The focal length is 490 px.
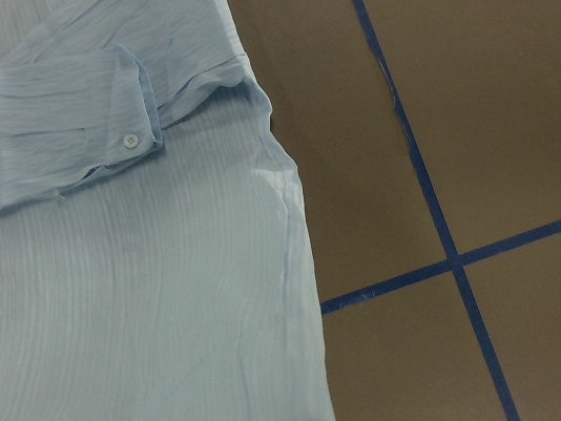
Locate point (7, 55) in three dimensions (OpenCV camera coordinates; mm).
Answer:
(-225, -129, 407)

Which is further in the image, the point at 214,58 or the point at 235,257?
the point at 214,58

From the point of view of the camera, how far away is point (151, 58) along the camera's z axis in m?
0.384

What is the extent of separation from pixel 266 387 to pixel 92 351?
0.471ft

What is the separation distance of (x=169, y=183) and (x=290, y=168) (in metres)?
0.092

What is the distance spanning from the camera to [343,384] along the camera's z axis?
39.8 centimetres

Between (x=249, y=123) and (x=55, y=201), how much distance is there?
159mm

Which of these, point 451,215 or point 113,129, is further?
point 451,215

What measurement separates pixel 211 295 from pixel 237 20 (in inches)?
10.40

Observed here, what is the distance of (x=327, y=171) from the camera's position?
1.383ft

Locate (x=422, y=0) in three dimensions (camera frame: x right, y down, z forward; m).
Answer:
(0.130, -0.192, 0.439)

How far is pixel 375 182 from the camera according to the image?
0.418m

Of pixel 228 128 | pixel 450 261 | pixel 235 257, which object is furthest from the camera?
pixel 450 261

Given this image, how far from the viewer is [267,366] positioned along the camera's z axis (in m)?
0.259

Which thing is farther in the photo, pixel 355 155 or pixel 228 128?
pixel 355 155

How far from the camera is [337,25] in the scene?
0.440m

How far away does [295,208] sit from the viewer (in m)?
0.324

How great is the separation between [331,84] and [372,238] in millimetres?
142

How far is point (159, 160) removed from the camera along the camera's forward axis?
1.211ft

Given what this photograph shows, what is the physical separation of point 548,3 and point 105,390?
1.581ft

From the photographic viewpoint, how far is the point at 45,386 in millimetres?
323

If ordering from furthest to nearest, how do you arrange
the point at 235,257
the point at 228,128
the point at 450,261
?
the point at 450,261
the point at 228,128
the point at 235,257

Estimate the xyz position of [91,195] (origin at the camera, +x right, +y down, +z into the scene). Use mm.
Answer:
(-142, -11, 372)
